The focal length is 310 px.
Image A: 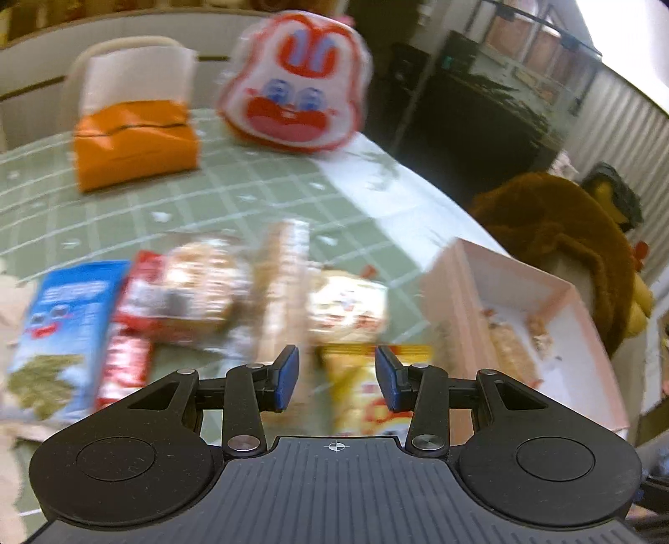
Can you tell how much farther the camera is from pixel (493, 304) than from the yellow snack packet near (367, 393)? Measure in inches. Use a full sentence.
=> Relative to the yellow snack packet near (367, 393), pixel (493, 304) is further back by 5.4 inches.
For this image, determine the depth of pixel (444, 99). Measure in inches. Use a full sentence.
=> The depth of pixel (444, 99) is 70.4 inches.
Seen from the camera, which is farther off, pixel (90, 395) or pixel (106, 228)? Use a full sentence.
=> As for pixel (90, 395) and pixel (106, 228), the farther away is pixel (106, 228).
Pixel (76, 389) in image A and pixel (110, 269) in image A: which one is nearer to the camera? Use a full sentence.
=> In the comparison between pixel (76, 389) in image A and pixel (110, 269) in image A, the closer to the camera is pixel (76, 389) in image A.
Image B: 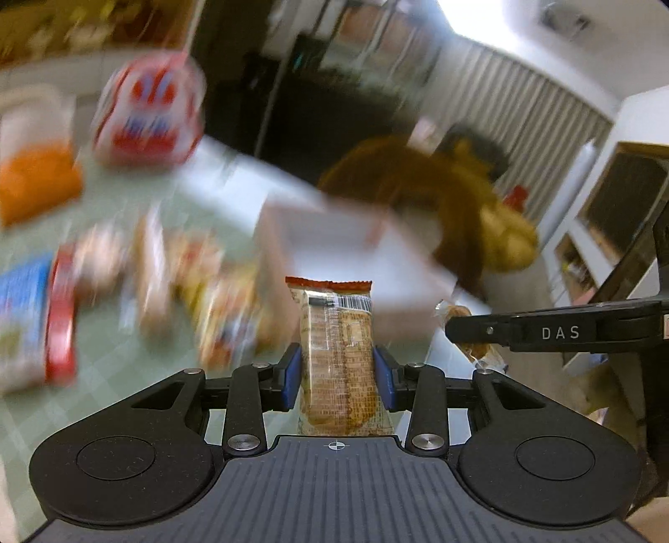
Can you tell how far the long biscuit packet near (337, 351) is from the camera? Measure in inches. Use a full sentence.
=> The long biscuit packet near (337, 351) lies at roughly 5.3 inches from the camera.
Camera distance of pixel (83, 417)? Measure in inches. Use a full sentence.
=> Along the camera's viewing axis, pixel (83, 417) is 6.4 inches out.
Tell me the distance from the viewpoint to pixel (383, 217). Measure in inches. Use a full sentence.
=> The camera is separated from pixel (383, 217) by 18.8 inches.
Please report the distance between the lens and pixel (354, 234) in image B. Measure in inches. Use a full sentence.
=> Looking through the camera, pixel (354, 234) in image B is about 18.7 inches away.
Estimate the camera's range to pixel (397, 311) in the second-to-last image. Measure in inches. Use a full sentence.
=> In camera coordinates, pixel (397, 311) in the second-to-last image has a depth of 11.1 inches.
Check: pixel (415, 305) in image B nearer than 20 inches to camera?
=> yes
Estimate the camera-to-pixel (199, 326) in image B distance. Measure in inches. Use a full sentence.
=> The camera is separated from pixel (199, 326) in image B by 10.3 inches.
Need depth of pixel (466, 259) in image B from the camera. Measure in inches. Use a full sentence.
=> The distance between the lens and pixel (466, 259) in image B is 28.6 inches.
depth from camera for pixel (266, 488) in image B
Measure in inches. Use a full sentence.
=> Relative to the camera, pixel (266, 488) in image B sits at a depth of 1.8 inches.
